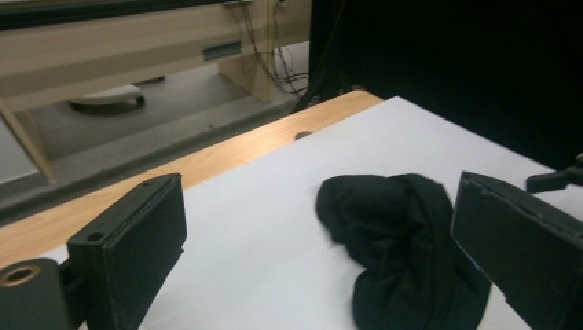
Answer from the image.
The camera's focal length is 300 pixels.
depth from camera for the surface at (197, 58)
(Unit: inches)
57.4
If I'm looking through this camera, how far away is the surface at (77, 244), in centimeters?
5.8
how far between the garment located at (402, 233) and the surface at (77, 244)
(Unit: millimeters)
306
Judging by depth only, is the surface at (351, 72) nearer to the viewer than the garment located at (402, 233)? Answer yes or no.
no
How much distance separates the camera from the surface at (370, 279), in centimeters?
28.9
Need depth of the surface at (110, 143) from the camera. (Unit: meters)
1.532
